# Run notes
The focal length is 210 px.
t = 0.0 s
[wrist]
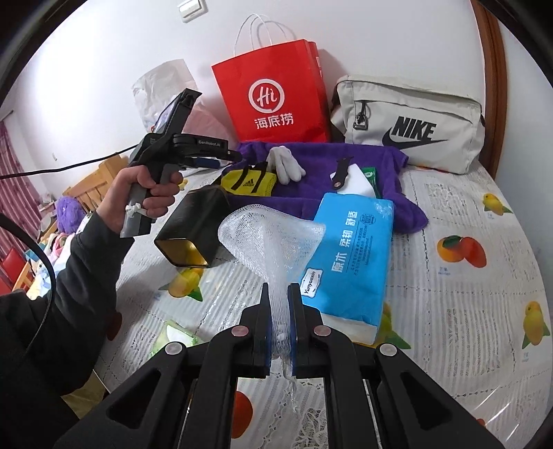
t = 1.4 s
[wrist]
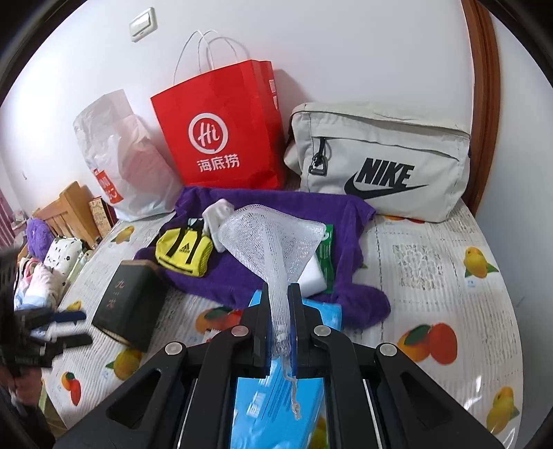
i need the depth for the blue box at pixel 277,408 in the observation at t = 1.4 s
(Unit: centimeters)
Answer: The blue box at pixel 277,408 in the observation at t = 1.4 s is at a depth of 12.0 cm.
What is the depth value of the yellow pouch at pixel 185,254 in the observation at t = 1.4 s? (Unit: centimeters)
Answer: From the lens, the yellow pouch at pixel 185,254 in the observation at t = 1.4 s is about 31.8 cm away.
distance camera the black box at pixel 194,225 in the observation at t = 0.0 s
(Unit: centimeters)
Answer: Looking through the camera, the black box at pixel 194,225 in the observation at t = 0.0 s is about 27.0 cm away.
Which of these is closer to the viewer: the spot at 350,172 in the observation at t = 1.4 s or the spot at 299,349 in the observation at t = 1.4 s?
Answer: Of the spot at 299,349 in the observation at t = 1.4 s and the spot at 350,172 in the observation at t = 1.4 s, the one nearer the lens is the spot at 299,349 in the observation at t = 1.4 s.
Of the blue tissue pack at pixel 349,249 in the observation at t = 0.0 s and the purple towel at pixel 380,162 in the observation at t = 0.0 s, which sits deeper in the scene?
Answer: Comparing the purple towel at pixel 380,162 in the observation at t = 0.0 s and the blue tissue pack at pixel 349,249 in the observation at t = 0.0 s, the more distant object is the purple towel.
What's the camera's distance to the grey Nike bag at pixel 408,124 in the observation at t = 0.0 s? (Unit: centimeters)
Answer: From the look of it, the grey Nike bag at pixel 408,124 in the observation at t = 0.0 s is 31.6 cm from the camera.
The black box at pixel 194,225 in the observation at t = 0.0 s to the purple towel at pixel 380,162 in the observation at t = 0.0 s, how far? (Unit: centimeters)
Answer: The distance of the black box at pixel 194,225 in the observation at t = 0.0 s from the purple towel at pixel 380,162 in the observation at t = 0.0 s is about 34.6 cm.
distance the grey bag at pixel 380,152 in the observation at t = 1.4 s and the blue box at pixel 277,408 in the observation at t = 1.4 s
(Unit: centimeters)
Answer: The distance from the grey bag at pixel 380,152 in the observation at t = 1.4 s to the blue box at pixel 277,408 in the observation at t = 1.4 s is 34.4 cm.
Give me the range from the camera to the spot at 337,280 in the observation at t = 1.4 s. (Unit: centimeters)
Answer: The image puts the spot at 337,280 in the observation at t = 1.4 s at a depth of 23.3 cm.
